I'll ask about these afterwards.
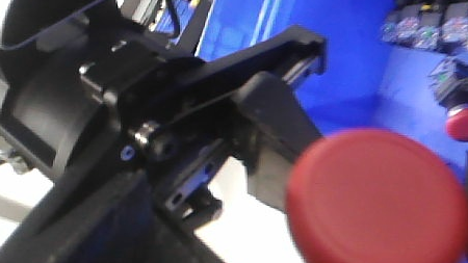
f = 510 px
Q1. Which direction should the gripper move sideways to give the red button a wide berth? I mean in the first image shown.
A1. Left

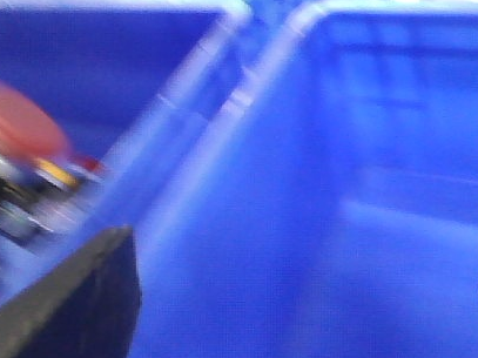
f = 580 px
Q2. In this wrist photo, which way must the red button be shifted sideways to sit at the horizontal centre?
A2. Right

